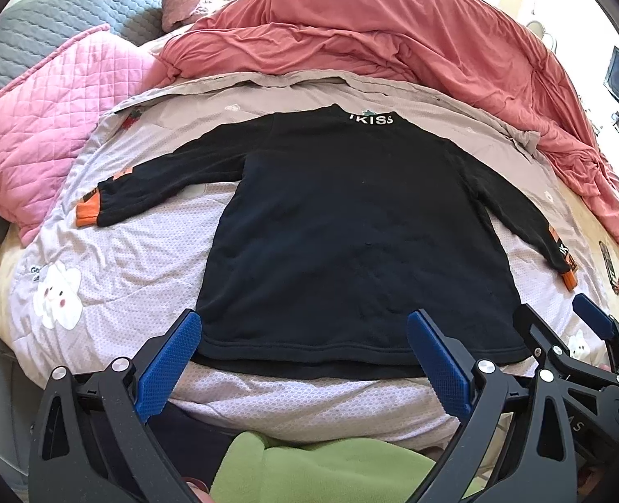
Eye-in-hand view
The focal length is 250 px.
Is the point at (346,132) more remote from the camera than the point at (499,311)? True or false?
true

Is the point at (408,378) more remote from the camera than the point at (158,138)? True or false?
false

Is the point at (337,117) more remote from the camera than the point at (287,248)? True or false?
true

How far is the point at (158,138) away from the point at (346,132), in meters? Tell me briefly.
roughly 0.365m

